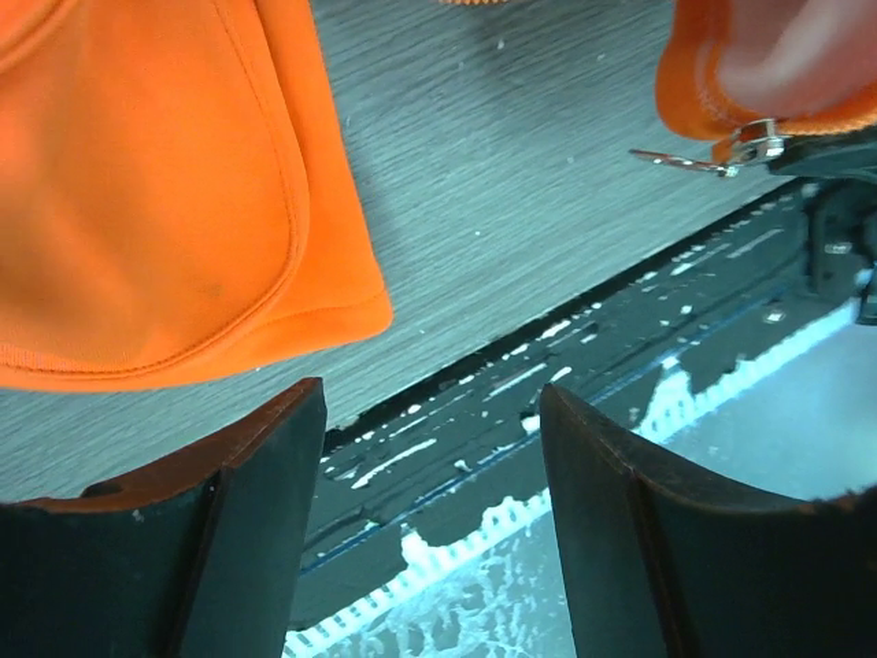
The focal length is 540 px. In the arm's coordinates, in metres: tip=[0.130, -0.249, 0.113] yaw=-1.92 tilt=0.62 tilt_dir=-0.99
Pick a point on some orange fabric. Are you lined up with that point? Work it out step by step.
Orange fabric: pixel (184, 233)
Where the gripper would land if it went straight down: (353, 300)
Gap right in the image ≈ -0.058 m
Gap up in the image ≈ 0.033 m
Image right, in the arm's axes = (cos(yaw), sin(yaw)) = (cos(-1.92), sin(-1.92)) = (-0.342, -0.940)
Image up, in the arm's axes = (-sin(yaw), cos(yaw)) = (0.940, -0.342)
Move = gap right · image right + gap up · image up = -0.058 · (-0.342, -0.940) + 0.033 · (0.940, -0.342) = (0.051, 0.043) m
New position = tip + move = (0.130, -0.249) + (0.051, 0.043) = (0.181, -0.206) m
Length of the move = √(0.051² + 0.043²) = 0.067 m
Lined up (within 0.02 m)? 0.067 ≥ 0.02, so no
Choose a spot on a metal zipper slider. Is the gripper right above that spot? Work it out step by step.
Metal zipper slider: pixel (757, 143)
Where the gripper would land if it went straight down: (353, 300)
Gap right in the image ≈ 0.070 m
Gap up in the image ≈ 0.067 m
Image right, in the arm's axes = (cos(yaw), sin(yaw)) = (cos(-1.92), sin(-1.92)) = (-0.342, -0.940)
Image up, in the arm's axes = (-sin(yaw), cos(yaw)) = (0.940, -0.342)
Move = gap right · image right + gap up · image up = 0.070 · (-0.342, -0.940) + 0.067 · (0.940, -0.342) = (0.039, -0.089) m
New position = tip + move = (0.130, -0.249) + (0.039, -0.089) = (0.169, -0.338) m
Length of the move = √(0.039² + (-0.089)²) = 0.097 m
Lined up (within 0.02 m)? 0.097 ≥ 0.02, so no
